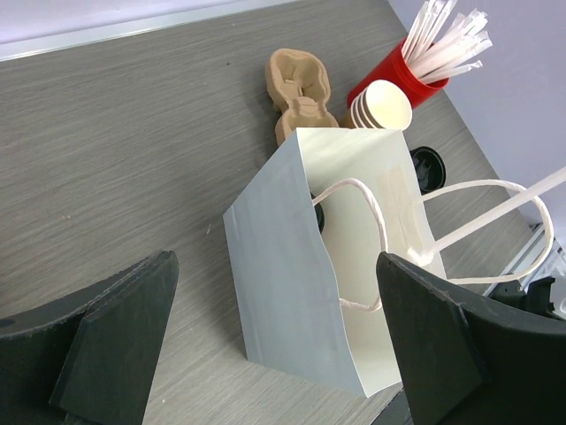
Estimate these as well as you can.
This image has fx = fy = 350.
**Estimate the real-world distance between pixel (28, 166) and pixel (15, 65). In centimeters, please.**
Best guess: 14.5 cm.

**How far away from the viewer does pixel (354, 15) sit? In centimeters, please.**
Its depth is about 76.8 cm.

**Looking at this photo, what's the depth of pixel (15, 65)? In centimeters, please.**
Around 45.8 cm.

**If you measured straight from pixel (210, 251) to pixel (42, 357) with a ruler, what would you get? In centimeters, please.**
43.5 cm

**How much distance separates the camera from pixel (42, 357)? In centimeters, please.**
That's 6.5 cm.

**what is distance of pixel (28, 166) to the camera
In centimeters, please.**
43.2 cm.

